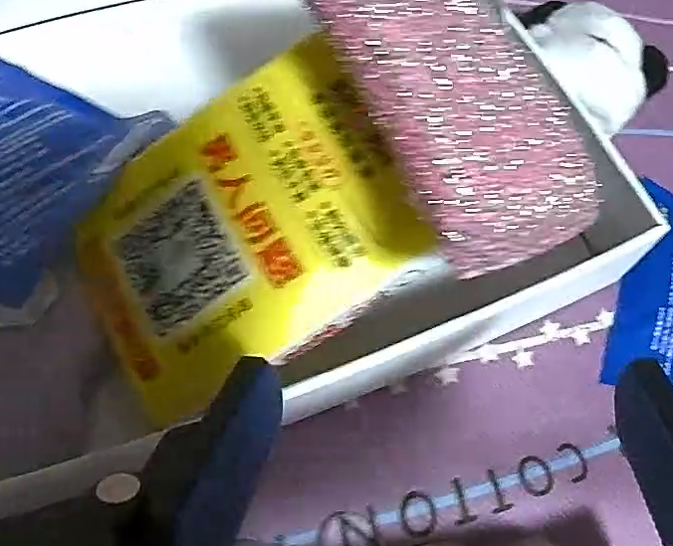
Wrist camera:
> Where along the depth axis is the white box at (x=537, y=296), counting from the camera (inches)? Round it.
6 inches
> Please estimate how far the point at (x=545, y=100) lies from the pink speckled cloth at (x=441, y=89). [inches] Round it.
2 inches
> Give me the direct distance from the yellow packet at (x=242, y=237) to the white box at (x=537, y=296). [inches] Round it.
3 inches
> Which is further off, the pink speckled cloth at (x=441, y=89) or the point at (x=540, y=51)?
The point at (x=540, y=51)
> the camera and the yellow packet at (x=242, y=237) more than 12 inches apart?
No
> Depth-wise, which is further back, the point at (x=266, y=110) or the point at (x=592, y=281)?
The point at (x=592, y=281)
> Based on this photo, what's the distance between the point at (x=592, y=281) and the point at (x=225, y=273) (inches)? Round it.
5 inches
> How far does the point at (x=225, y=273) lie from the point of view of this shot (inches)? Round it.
6 inches
